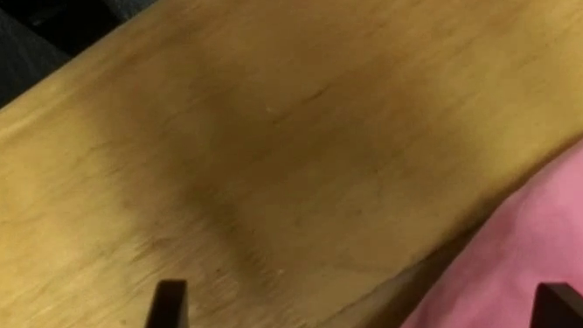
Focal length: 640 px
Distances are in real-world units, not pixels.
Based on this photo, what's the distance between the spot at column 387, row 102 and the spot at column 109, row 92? 4.3 in
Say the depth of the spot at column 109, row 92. 9.9 in
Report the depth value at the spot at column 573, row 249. 9.3 in
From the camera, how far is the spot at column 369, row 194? 10.1 in
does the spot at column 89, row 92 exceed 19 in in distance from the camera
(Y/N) N
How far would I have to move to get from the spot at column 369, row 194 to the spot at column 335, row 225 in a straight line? 0.7 in
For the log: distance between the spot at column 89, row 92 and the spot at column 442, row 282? 6.1 in
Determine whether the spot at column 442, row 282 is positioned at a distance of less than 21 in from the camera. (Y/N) Y
